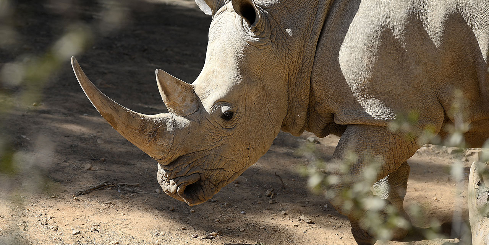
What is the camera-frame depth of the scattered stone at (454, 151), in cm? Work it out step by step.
Edge pixels: (446, 150), (462, 150)
Physical size parallel to the image plane ≈ 20.0 cm
Size in pixels = 462 − 446 = 16 px
Focal length ≈ 970 px
Distance from the camera = focal length × physical size ÷ size in pixels = 970 × 20.0 ÷ 16 = 1212.5 cm
